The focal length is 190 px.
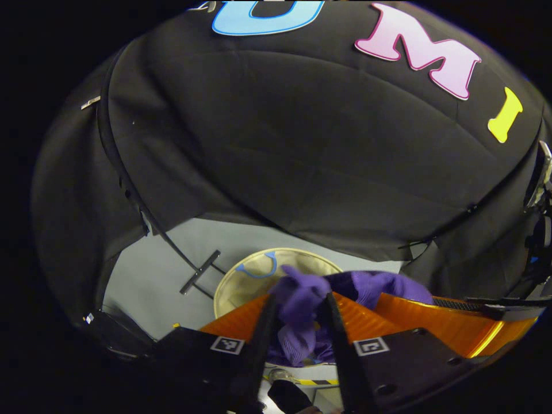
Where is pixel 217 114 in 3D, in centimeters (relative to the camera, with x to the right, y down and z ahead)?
(-18.6, -31.3, 47.0)

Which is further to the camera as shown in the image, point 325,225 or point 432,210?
point 325,225

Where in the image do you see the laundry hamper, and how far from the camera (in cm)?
(246, 282), 46.8 cm

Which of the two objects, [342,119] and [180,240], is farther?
[180,240]

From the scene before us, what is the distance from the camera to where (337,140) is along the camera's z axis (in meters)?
0.444

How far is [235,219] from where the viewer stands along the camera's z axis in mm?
1046

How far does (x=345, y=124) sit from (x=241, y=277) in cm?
52.8

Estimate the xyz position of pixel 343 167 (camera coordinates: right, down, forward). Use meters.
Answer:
(0.198, -0.135, 0.508)

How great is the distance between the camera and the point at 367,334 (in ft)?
0.193

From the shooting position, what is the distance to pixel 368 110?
34.6 cm

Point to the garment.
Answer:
[303,302]

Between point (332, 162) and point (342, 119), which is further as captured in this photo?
point (332, 162)

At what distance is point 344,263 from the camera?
922 millimetres

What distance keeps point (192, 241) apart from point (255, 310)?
1.013m

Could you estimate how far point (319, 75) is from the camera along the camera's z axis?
30.9cm

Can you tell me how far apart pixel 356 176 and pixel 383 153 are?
125 mm

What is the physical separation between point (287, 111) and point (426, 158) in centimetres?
39.8

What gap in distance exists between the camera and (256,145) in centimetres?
54.6

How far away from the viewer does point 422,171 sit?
38.6 centimetres
